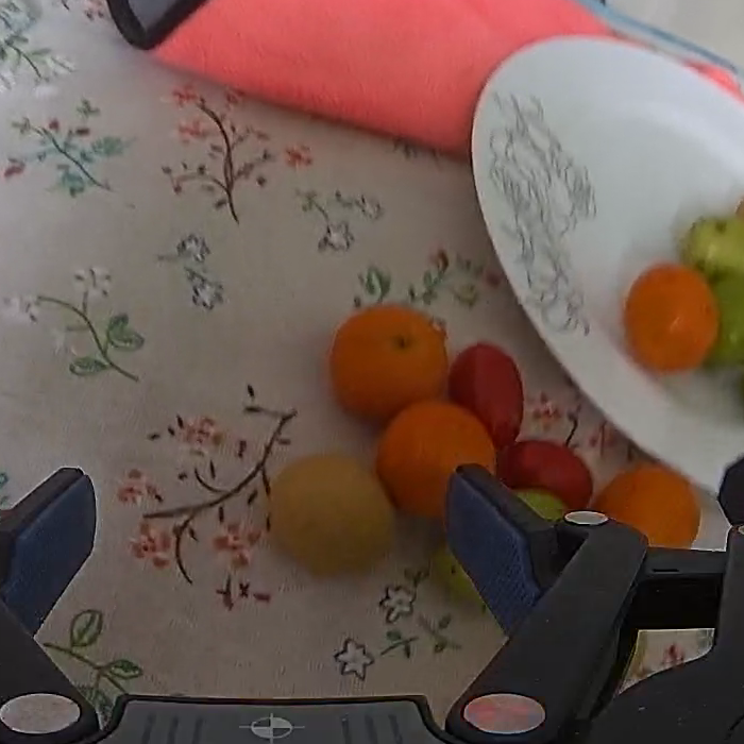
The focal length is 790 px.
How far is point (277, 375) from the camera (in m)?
0.22
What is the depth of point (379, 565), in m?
0.19
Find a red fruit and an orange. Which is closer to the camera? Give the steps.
Red fruit: at (483, 374), depth ≈ 21.1 cm
Orange: at (429, 441), depth ≈ 18.3 cm
Comparison: 18.3 < 21.1
Answer: orange
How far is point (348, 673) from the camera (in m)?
0.18
